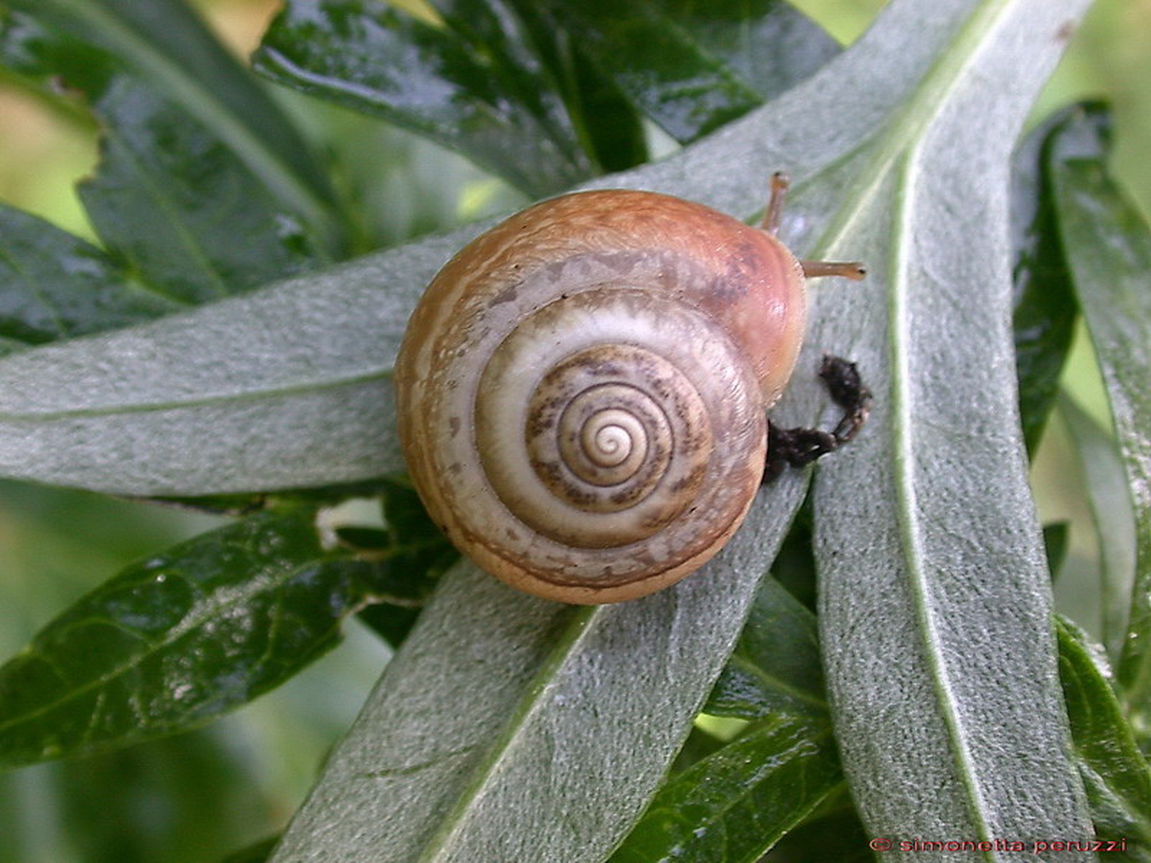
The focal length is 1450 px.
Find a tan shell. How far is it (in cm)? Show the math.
Location: (597, 390)
Endpoints: (474, 557), (727, 217)
Span in the image = √((727 - 474)² + (557 - 217)²) = 424 px
Real span ≈ 1.4 cm
Distance = focal length × real span / span in the image = 1450 × 1.4 / 424 = 4.8 cm
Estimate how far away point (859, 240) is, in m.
0.052
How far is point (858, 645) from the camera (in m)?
0.047
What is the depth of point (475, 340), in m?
0.046
